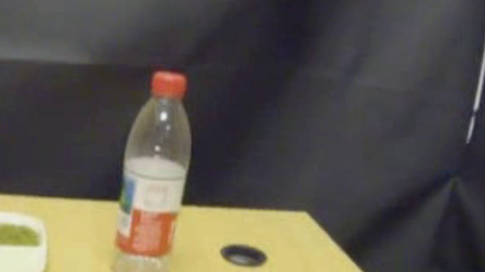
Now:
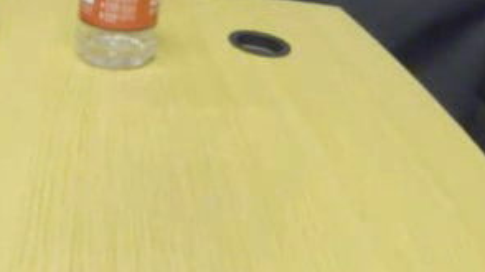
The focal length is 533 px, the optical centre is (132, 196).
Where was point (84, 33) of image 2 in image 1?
[117, 254]
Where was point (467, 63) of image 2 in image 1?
[419, 238]
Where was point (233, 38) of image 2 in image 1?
[224, 252]
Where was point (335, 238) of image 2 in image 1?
out of view
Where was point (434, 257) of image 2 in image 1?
out of view
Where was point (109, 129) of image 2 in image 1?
out of view
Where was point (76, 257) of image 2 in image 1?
out of view
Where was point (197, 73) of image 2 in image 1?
out of view
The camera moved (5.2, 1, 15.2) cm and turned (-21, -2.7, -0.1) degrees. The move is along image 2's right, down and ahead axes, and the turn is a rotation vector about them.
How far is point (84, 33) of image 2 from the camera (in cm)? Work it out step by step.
Match in image 1: (117, 254)
Lens distortion: too large to triangulate
Estimated depth ≈ 38.1 cm
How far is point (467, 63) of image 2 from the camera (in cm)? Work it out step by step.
Match in image 1: (419, 238)
Lens distortion: too large to triangulate
Estimated depth ≈ 71.1 cm
